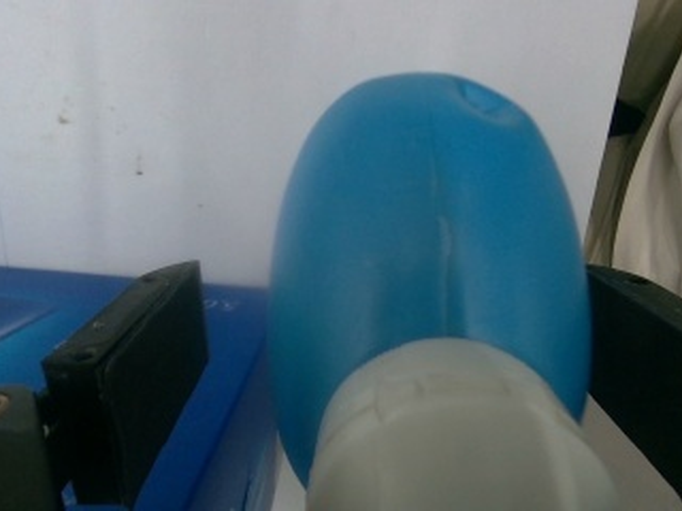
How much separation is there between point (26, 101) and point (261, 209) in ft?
0.43

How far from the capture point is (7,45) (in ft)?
0.74

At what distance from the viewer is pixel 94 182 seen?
24.4 centimetres

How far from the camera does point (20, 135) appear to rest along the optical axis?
23.8cm

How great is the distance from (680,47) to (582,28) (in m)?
0.23

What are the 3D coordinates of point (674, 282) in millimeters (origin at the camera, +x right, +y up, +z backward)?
(253, -20, -348)

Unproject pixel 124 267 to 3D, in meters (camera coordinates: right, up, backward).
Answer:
(-0.120, -0.007, -0.257)

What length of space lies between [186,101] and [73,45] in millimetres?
60

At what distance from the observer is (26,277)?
0.25 metres

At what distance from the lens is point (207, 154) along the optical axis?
236 mm

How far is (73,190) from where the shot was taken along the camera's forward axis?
9.67 inches

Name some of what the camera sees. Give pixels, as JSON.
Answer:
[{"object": "bottle", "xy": [423, 233]}]

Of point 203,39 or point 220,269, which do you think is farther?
point 220,269

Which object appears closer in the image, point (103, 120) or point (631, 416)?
point (631, 416)

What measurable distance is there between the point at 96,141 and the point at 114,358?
20.7 cm

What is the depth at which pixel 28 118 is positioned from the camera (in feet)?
0.77

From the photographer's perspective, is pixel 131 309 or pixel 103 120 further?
pixel 103 120

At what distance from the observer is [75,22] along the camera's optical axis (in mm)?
221
